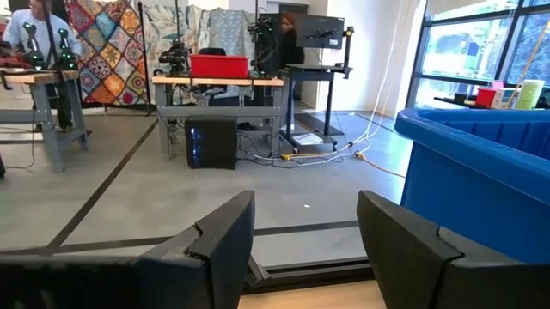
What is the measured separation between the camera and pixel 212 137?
2.645 metres

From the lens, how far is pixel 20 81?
2.142 metres

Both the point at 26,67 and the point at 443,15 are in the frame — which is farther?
the point at 443,15

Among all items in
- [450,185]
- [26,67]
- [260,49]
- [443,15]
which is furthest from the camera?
[443,15]

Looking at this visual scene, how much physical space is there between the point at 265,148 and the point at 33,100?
6.981 feet

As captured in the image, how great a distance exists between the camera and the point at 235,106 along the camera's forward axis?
3085 mm

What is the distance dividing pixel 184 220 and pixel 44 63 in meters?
2.064

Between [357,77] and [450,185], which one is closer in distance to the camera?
[450,185]

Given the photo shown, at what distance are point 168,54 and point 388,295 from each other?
3.144 m

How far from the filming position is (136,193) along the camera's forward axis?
2182 millimetres

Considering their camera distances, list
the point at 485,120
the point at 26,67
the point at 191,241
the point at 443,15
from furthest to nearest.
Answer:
the point at 443,15 → the point at 26,67 → the point at 485,120 → the point at 191,241

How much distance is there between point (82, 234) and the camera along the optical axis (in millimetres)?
1656

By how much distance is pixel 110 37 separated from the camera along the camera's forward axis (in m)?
4.477

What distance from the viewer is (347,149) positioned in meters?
3.479

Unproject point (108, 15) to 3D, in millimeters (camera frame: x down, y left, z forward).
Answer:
(-2270, 2689, 4376)

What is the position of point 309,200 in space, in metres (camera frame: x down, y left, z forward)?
(0.345, -0.258, 2.230)

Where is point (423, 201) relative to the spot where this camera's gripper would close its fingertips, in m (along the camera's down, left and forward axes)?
(0.018, -0.111, 0.120)

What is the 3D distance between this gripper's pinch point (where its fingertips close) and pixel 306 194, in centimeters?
224.8

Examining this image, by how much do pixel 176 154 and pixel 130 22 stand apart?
2818mm

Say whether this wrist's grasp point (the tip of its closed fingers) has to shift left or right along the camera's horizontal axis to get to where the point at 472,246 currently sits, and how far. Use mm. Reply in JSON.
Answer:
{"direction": "right", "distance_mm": 35}

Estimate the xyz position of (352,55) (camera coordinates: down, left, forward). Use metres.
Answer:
(-1.844, -1.357, 5.000)

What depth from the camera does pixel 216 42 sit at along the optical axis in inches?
191.02

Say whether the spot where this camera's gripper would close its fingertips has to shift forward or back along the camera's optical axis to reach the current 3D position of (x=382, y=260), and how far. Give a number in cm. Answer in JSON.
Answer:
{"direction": "back", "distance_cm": 2.8}

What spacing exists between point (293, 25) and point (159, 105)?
5.503 feet

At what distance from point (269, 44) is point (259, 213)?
2.014 m

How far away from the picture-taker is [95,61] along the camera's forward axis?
4582 mm

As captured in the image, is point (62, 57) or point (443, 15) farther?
point (443, 15)
